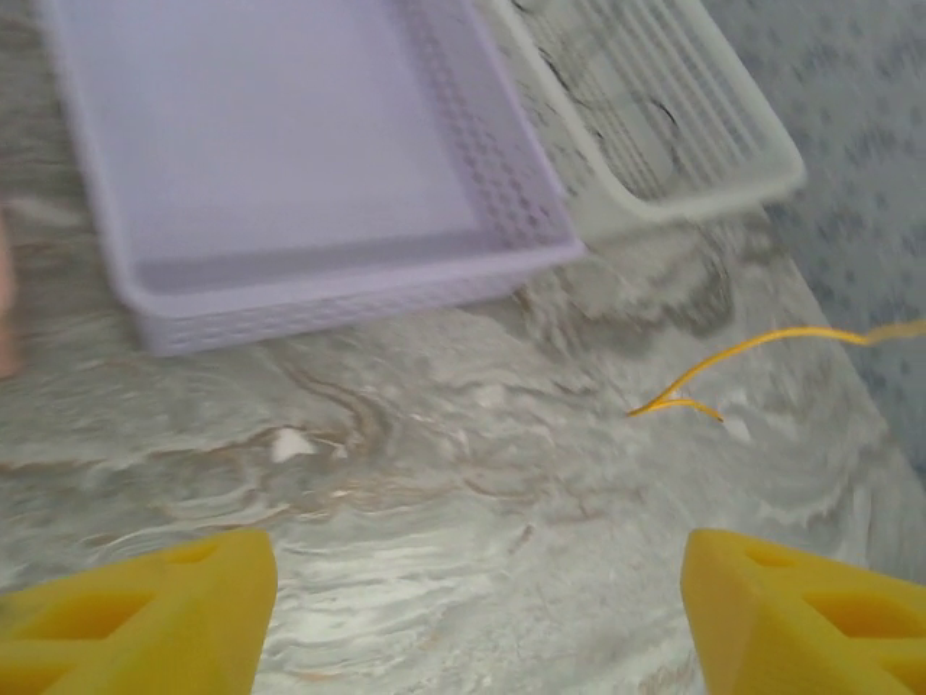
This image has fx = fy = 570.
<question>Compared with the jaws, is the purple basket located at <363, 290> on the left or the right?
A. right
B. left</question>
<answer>B</answer>
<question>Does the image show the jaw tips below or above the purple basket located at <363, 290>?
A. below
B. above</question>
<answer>A</answer>
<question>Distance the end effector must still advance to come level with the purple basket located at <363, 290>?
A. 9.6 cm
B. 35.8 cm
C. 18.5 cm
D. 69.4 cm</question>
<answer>C</answer>
